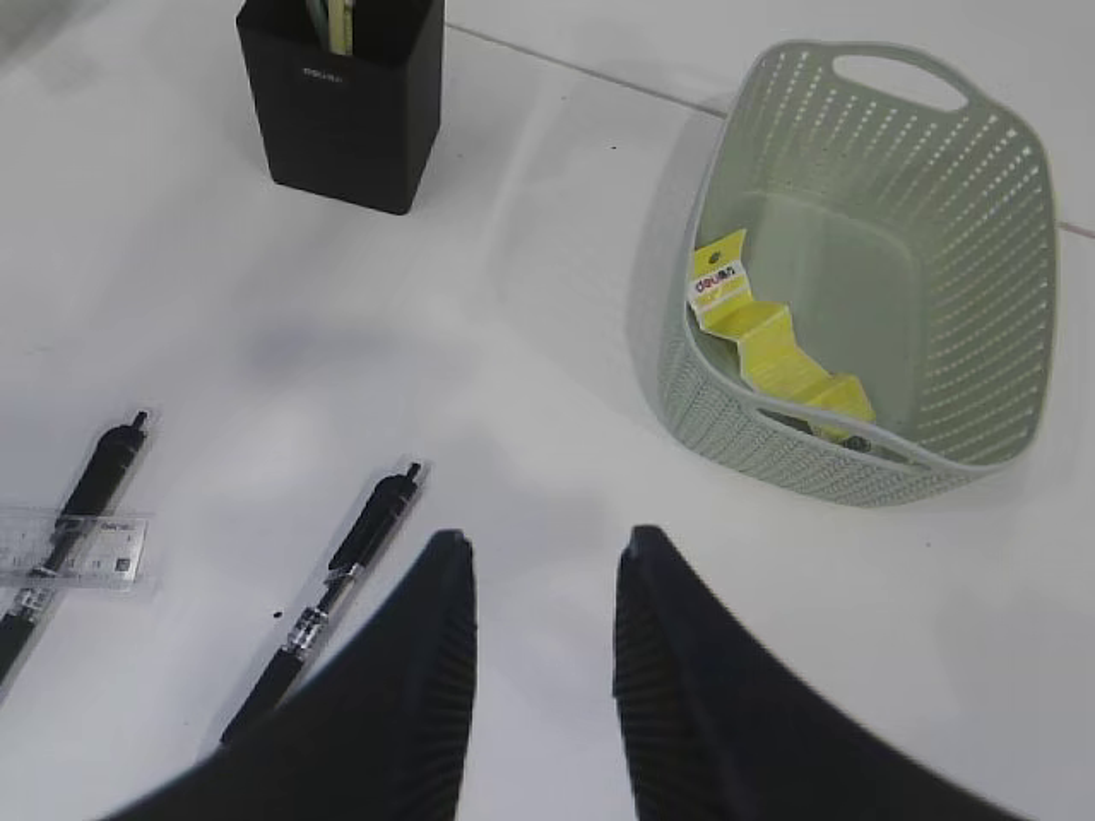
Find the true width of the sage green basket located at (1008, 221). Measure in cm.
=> 20.0 centimetres
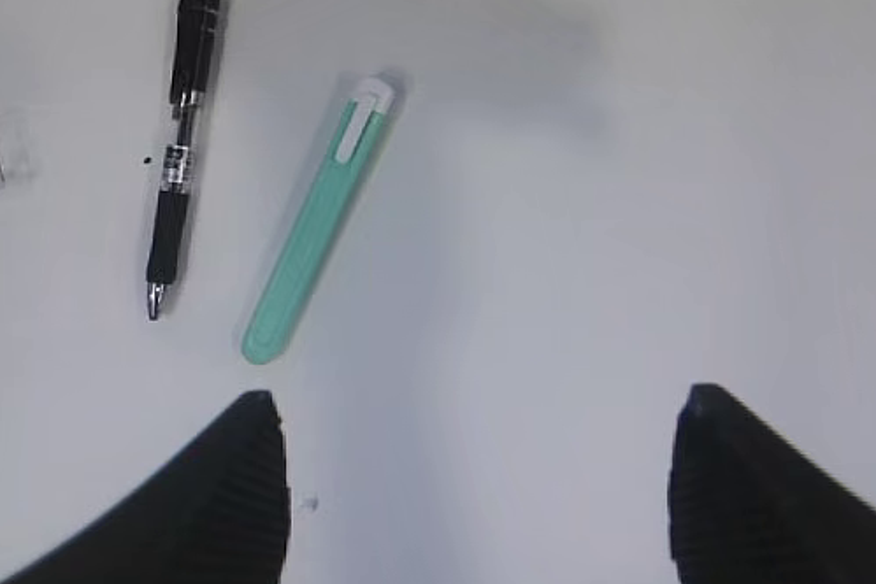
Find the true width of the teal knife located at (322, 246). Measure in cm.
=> 1.8 centimetres
